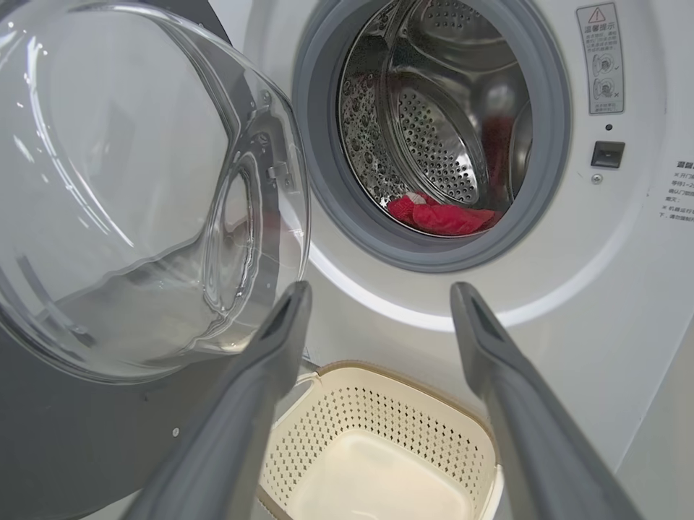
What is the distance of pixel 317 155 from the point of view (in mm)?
476

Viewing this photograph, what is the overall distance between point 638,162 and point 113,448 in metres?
0.438

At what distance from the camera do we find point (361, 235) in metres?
0.481

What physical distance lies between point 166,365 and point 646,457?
25.84 inches

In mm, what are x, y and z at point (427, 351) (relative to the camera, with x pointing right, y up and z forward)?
(108, -123, 474)

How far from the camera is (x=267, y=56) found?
1.445 feet

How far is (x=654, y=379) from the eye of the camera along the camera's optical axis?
0.317m

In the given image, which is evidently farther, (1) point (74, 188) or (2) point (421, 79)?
(2) point (421, 79)

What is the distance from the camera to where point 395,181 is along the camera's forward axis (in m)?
0.770

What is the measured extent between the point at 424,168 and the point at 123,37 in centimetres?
64.3

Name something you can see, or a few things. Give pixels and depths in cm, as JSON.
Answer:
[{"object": "steel perforated drum", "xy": [439, 136], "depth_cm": 73.2}]

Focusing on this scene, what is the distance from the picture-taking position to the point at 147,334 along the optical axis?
0.786 ft

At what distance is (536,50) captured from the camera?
276 millimetres

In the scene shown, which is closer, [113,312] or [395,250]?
[113,312]

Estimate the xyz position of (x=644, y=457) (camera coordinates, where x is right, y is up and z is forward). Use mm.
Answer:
(444, -295, 479)

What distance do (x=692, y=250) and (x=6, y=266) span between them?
436 millimetres

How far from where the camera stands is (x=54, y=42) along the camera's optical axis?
183 mm

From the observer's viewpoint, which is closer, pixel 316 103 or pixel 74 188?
pixel 74 188
